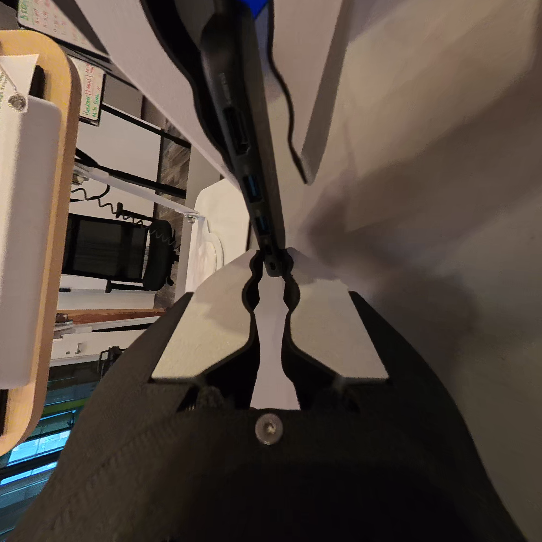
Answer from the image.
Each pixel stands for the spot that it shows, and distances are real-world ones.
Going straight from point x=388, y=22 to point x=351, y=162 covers 8.5 cm.
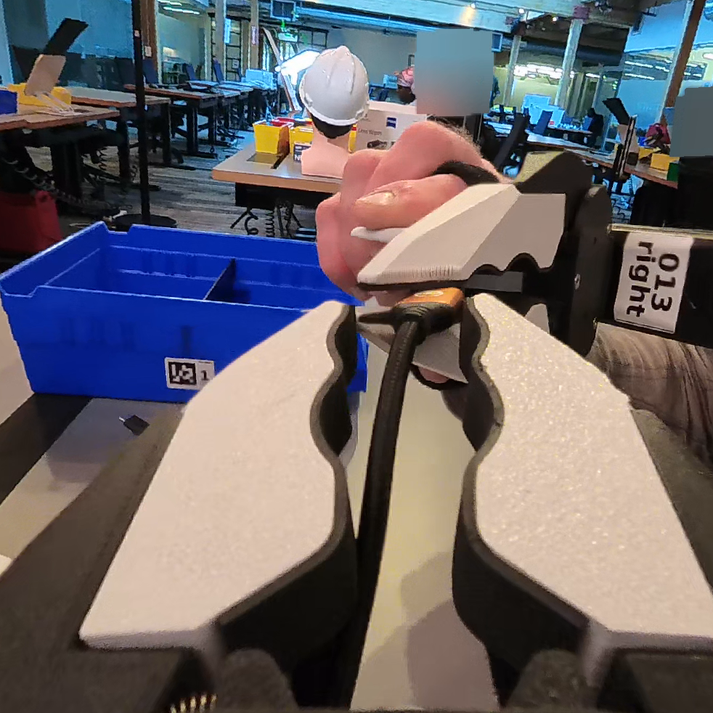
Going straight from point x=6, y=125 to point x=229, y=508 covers 314.5 cm.
